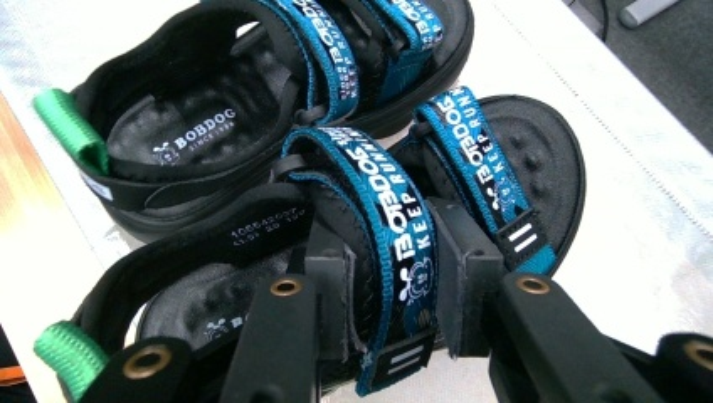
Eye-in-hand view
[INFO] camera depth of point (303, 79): 11.8 cm
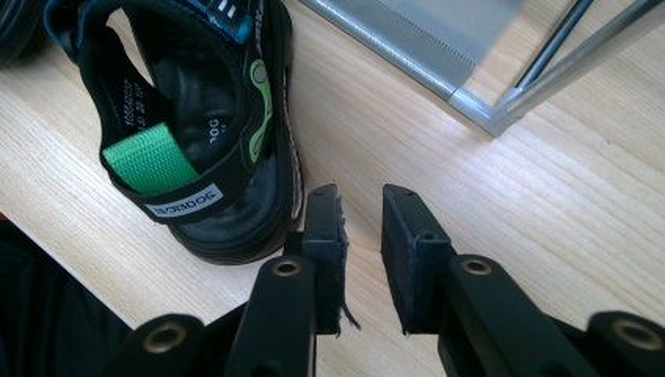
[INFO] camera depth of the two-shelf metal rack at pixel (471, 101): 19.2 cm
